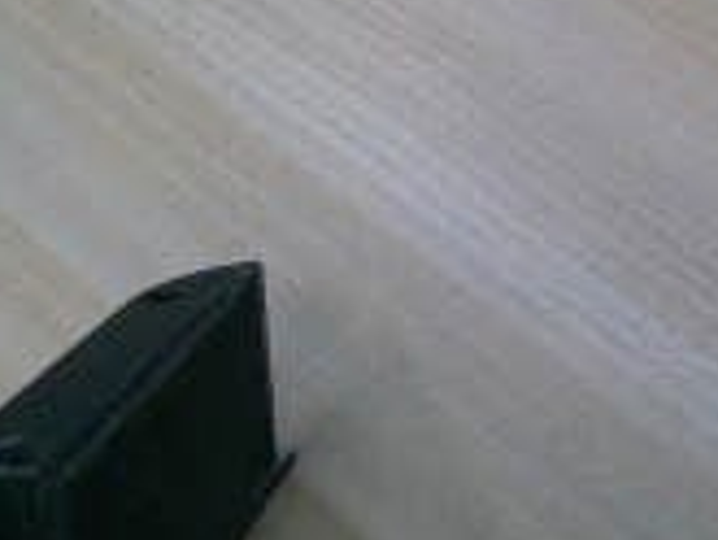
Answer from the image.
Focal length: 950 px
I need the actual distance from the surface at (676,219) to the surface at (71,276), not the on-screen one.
about 7.4 cm
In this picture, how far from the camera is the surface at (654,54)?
about 12.3 cm
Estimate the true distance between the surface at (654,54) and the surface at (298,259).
about 5.5 cm
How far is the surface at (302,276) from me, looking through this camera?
about 11.8 cm
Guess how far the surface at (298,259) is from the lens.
about 11.9 cm
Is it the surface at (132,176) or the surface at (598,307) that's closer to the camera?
the surface at (598,307)
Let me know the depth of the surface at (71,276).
about 12.4 cm
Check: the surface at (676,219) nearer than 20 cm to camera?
yes
